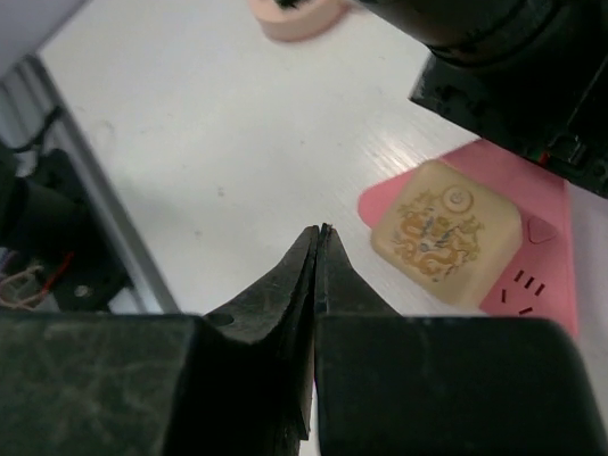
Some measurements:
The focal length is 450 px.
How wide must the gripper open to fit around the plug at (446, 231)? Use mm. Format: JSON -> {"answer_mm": 62}
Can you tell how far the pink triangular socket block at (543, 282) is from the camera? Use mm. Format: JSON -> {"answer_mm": 240}
